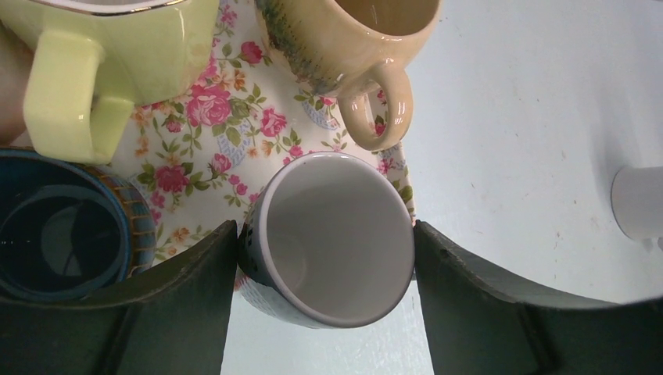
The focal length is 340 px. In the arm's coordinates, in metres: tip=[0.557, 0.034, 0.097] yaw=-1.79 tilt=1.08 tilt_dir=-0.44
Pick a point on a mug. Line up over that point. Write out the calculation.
Mug: at (327, 253)
Going straight down, the gripper lands at: (310, 233)
Offset right in the image ≈ 0.007 m
Offset up in the image ≈ -0.011 m
Image right, in the arm's axes = (cos(yaw), sin(yaw)) = (cos(-1.79), sin(-1.79)) = (-0.217, -0.976)
Image up, in the arm's axes = (-sin(yaw), cos(yaw)) = (0.976, -0.217)
Move = offset right × image right + offset up × image up = 0.007 × (-0.217, -0.976) + (-0.011) × (0.976, -0.217) = (-0.012, -0.004) m
New position = tip + move = (0.557, 0.034) + (-0.012, -0.004) = (0.545, 0.030) m
Distance to move = √((-0.012)² + (-0.004)²) = 0.013 m
Already lined up (within 0.02 m)? 0.013 < 0.02, so yes
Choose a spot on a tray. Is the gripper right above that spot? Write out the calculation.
Tray: at (208, 142)
Going straight down, the gripper lands at: (310, 233)
Offset right in the image ≈ -0.052 m
Offset up in the image ≈ 0.057 m
Image right, in the arm's axes = (cos(yaw), sin(yaw)) = (cos(-1.79), sin(-1.79)) = (-0.217, -0.976)
Image up, in the arm's axes = (-sin(yaw), cos(yaw)) = (0.976, -0.217)
Move = offset right × image right + offset up × image up = -0.052 × (-0.217, -0.976) + 0.057 × (0.976, -0.217) = (0.067, 0.038) m
New position = tip + move = (0.557, 0.034) + (0.067, 0.038) = (0.624, 0.072) m
Distance to move = √(0.067² + 0.038²) = 0.077 m
Lined up (within 0.02 m)? 0.077 ≥ 0.02, so no
